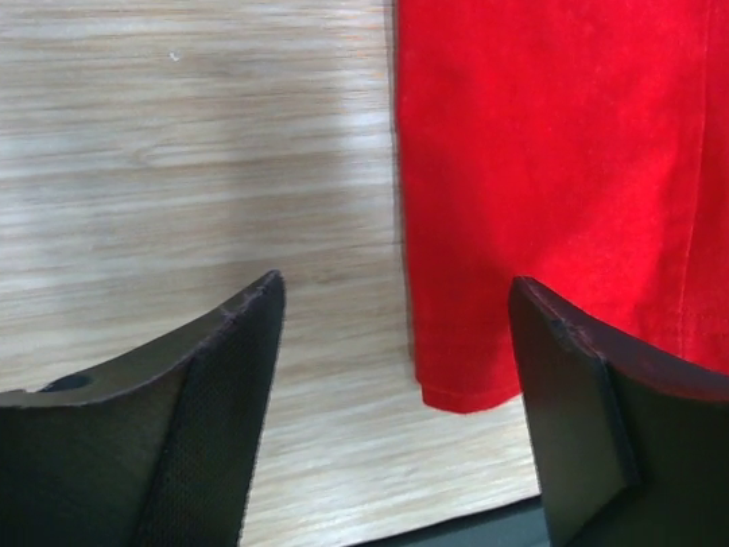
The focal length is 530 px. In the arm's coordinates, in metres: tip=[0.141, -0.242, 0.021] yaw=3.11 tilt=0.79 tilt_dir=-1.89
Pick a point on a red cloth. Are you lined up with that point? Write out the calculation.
Red cloth: pixel (619, 121)
Spot straight below the gripper: (389, 281)
Error right in the picture ≈ 0.075 m
Error up in the picture ≈ 0.049 m
Picture right, in the arm's axes = (cos(yaw), sin(yaw)) = (cos(3.11), sin(3.11)) = (-1.000, 0.032)
Picture up, in the arm's axes = (-sin(yaw), cos(yaw)) = (-0.032, -1.000)
Move = error right * picture right + error up * picture up = 0.075 * (-1.000, 0.032) + 0.049 * (-0.032, -1.000) = (-0.077, -0.047) m
New position = tip + move = (0.141, -0.242) + (-0.077, -0.047) = (0.064, -0.289) m
Length of the move = sqrt((-0.077)^2 + (-0.047)^2) = 0.090 m
Lined up (within 0.02 m)? 0.090 >= 0.02, so no
